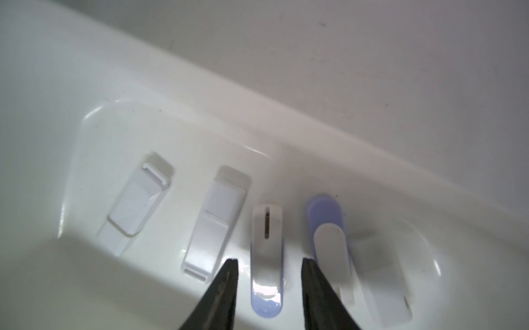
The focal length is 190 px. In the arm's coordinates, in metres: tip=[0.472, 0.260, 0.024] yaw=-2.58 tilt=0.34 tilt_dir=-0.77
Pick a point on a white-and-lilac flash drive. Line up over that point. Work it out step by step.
White-and-lilac flash drive: pixel (266, 257)
Going straight down, the gripper lands at: (265, 262)
Error right in the image ≈ 0.000 m
Error up in the image ≈ 0.002 m
Image right, in the arm's axes = (cos(yaw), sin(yaw)) = (cos(-2.58), sin(-2.58)) = (-0.846, -0.533)
Image up, in the arm's axes = (-sin(yaw), cos(yaw)) = (0.533, -0.846)
Move = error right * image right + error up * image up = 0.000 * (-0.846, -0.533) + 0.002 * (0.533, -0.846) = (0.001, -0.002) m
New position = tip + move = (0.472, 0.260) + (0.001, -0.002) = (0.473, 0.258) m
Length of the move = sqrt(0.001^2 + (-0.002)^2) = 0.002 m
Lined up before moving (within 0.02 m)? 0.002 < 0.02, so yes
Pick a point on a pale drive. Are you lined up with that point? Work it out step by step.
Pale drive: pixel (214, 225)
Going straight down, the gripper lands at: (265, 262)
Error right in the image ≈ -0.031 m
Error up in the image ≈ 0.015 m
Image right, in the arm's axes = (cos(yaw), sin(yaw)) = (cos(-2.58), sin(-2.58)) = (-0.846, -0.533)
Image up, in the arm's axes = (-sin(yaw), cos(yaw)) = (0.533, -0.846)
Move = error right * image right + error up * image up = -0.031 * (-0.846, -0.533) + 0.015 * (0.533, -0.846) = (0.034, 0.004) m
New position = tip + move = (0.472, 0.260) + (0.034, 0.004) = (0.506, 0.264) m
Length of the move = sqrt(0.034^2 + 0.004^2) = 0.034 m
Lined up (within 0.02 m)? 0.034 >= 0.02, so no
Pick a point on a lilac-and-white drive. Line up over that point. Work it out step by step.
Lilac-and-white drive: pixel (329, 237)
Going straight down, the gripper lands at: (265, 262)
Error right in the image ≈ 0.033 m
Error up in the image ≈ 0.016 m
Image right, in the arm's axes = (cos(yaw), sin(yaw)) = (cos(-2.58), sin(-2.58)) = (-0.846, -0.533)
Image up, in the arm's axes = (-sin(yaw), cos(yaw)) = (0.533, -0.846)
Move = error right * image right + error up * image up = 0.033 * (-0.846, -0.533) + 0.016 * (0.533, -0.846) = (-0.019, -0.031) m
New position = tip + move = (0.472, 0.260) + (-0.019, -0.031) = (0.453, 0.229) m
Length of the move = sqrt((-0.019)^2 + (-0.031)^2) = 0.036 m
Lined up before moving (within 0.02 m)? 0.036 >= 0.02, so no
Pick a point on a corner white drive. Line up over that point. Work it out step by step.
Corner white drive: pixel (134, 208)
Going straight down, the gripper lands at: (265, 262)
Error right in the image ≈ -0.079 m
Error up in the image ≈ 0.023 m
Image right, in the arm's axes = (cos(yaw), sin(yaw)) = (cos(-2.58), sin(-2.58)) = (-0.846, -0.533)
Image up, in the arm's axes = (-sin(yaw), cos(yaw)) = (0.533, -0.846)
Move = error right * image right + error up * image up = -0.079 * (-0.846, -0.533) + 0.023 * (0.533, -0.846) = (0.079, 0.023) m
New position = tip + move = (0.472, 0.260) + (0.079, 0.023) = (0.551, 0.283) m
Length of the move = sqrt(0.079^2 + 0.023^2) = 0.082 m
Lined up before moving (within 0.02 m)? 0.082 >= 0.02, so no
